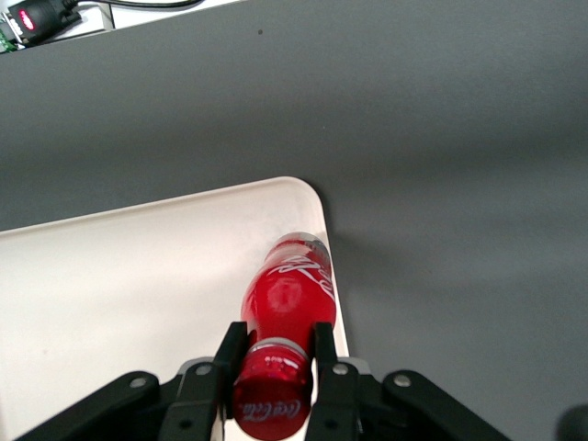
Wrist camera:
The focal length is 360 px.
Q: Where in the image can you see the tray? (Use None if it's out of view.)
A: 139,277
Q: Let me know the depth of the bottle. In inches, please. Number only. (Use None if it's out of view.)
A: 6.2
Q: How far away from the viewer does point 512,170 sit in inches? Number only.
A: 12.7
